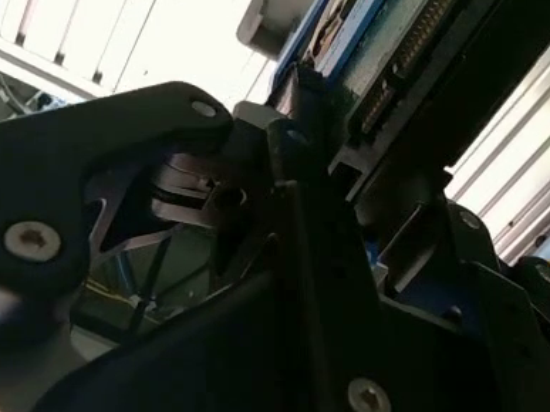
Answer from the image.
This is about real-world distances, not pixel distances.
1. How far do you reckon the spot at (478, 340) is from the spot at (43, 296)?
6.3 cm
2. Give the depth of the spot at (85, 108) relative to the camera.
9.7 cm
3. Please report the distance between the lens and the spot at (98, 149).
9.0 cm
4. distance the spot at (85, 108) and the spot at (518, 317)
8.0 cm
